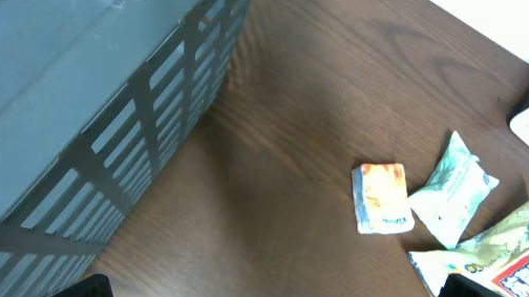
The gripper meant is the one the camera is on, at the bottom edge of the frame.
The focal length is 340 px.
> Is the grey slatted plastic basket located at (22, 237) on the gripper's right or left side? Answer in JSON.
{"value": "left"}
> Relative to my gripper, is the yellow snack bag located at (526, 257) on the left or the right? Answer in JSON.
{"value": "right"}
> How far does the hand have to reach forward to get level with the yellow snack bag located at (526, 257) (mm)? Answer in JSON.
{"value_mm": 197}
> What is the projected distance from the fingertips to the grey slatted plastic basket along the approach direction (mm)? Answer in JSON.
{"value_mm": 23}
